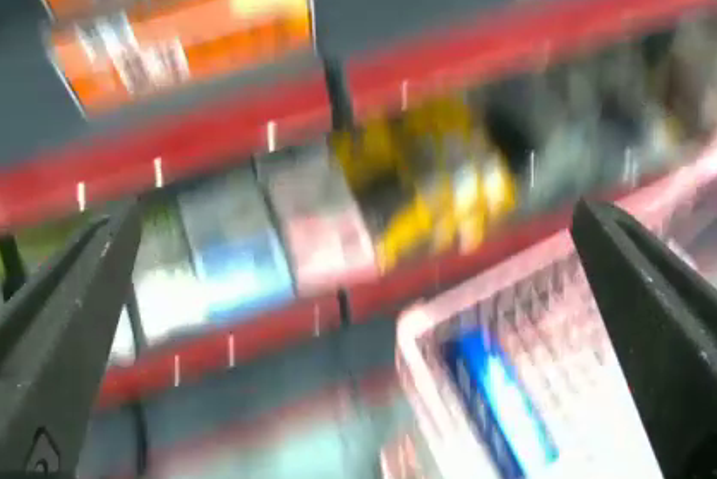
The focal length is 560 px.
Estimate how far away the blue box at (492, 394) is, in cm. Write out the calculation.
True span ~ 14.7 cm
Opposite edges: (460, 333), (534, 474)
Span in pixels = sqrt((534 - 460)**2 + (474 - 333)**2) = 159 px
Depth = focal length * true span / span in pixels = 560 * 14.7 / 159 = 51.8 cm
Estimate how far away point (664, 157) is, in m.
0.826
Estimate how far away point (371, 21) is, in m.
0.437
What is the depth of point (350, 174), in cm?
86.7
